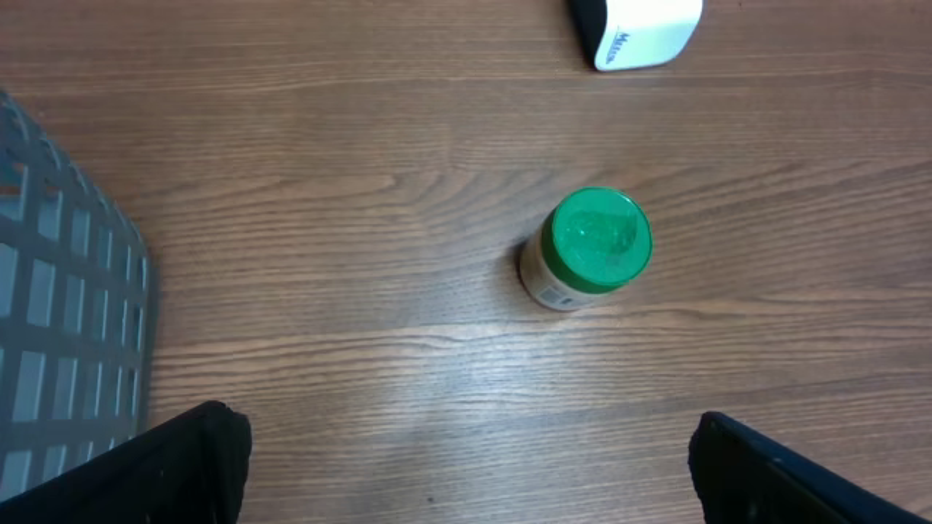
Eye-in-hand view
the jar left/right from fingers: 7.3 centimeters right
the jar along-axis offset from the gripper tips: 19.0 centimeters
